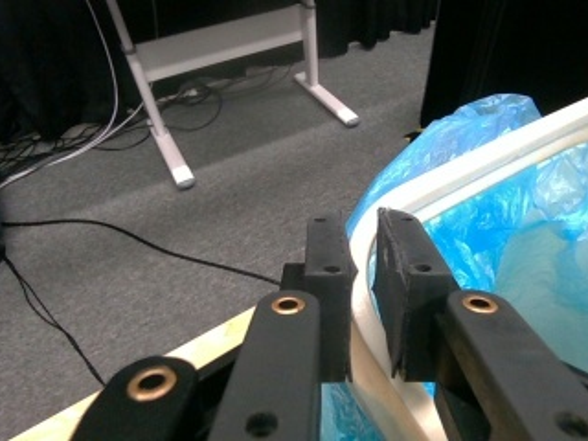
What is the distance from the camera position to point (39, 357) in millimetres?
1117

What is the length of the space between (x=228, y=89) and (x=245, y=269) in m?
1.107

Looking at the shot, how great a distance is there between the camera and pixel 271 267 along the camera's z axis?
1.258m

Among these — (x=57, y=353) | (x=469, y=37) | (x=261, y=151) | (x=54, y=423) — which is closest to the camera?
(x=54, y=423)

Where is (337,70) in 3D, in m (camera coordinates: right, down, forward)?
(0.230, -0.783, 2.072)

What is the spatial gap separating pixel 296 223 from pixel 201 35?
34.10 inches

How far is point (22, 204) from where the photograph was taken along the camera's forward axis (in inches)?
60.56

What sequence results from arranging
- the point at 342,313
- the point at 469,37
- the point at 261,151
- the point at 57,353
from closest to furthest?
the point at 342,313
the point at 57,353
the point at 469,37
the point at 261,151

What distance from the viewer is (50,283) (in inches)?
50.54

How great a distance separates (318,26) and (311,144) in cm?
75.5

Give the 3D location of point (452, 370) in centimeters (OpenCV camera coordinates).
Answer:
(2.8, 2.6, 6.8)

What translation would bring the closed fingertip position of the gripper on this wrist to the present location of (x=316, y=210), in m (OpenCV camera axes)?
(0.067, -0.043, 1.295)

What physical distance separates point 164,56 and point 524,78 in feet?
4.273

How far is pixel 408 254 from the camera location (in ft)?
0.265

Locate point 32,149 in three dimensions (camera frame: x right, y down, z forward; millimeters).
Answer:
(-1096, -298, 1746)

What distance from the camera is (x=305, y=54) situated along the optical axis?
1829 millimetres

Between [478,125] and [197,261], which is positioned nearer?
[478,125]

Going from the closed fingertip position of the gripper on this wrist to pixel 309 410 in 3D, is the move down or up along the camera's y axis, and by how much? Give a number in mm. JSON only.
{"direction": "down", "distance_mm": 17}

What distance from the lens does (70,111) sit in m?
1.777

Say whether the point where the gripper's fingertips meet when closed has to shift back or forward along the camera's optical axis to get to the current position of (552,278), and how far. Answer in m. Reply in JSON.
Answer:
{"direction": "forward", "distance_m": 0.053}

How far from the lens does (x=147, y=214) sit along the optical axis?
4.777ft

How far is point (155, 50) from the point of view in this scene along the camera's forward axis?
5.113ft

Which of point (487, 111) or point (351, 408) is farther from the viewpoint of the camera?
point (487, 111)

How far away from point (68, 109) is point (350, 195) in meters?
1.270

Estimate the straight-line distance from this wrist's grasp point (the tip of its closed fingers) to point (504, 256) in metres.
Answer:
0.082

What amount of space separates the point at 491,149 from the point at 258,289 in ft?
3.648

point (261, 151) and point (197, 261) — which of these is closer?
point (197, 261)
